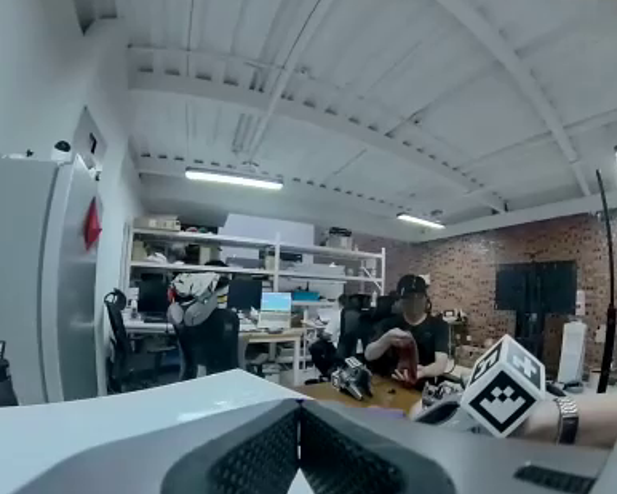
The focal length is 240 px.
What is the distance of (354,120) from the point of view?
8.007 ft

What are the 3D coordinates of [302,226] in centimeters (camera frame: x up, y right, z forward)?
(37.6, -9.8, 434.0)

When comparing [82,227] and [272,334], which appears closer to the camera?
[82,227]

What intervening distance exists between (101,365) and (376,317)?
2.181m

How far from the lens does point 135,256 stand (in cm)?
265.6

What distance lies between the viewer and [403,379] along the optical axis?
1024 mm

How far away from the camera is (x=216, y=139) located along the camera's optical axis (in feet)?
9.049

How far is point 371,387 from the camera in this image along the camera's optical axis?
0.924 m

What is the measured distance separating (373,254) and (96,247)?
386.0 centimetres

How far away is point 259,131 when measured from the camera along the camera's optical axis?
2283 mm

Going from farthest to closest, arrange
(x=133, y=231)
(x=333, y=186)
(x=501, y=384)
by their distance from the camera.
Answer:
1. (x=333, y=186)
2. (x=133, y=231)
3. (x=501, y=384)

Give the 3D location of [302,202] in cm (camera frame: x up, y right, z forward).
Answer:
(77.6, -9.4, 418.7)

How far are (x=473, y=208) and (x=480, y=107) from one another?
2.852m

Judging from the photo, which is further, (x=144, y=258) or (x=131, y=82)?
(x=144, y=258)

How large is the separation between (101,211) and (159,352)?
4.611 feet

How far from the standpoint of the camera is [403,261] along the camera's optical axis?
18.297 ft

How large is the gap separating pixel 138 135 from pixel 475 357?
600.7cm

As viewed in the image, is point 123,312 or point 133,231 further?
point 133,231

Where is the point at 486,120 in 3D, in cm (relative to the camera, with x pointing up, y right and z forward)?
(133.4, 179.5, 207.8)

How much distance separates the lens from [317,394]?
2.964ft

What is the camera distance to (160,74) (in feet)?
5.508

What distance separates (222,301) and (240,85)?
6.154 feet

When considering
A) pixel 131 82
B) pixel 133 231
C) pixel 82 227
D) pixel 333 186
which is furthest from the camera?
pixel 333 186
